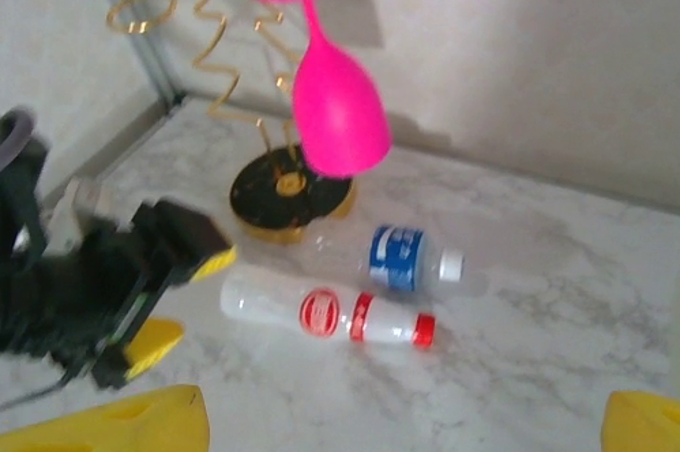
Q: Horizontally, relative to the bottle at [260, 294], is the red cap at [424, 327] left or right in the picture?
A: right
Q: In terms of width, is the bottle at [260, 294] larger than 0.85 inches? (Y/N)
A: Y
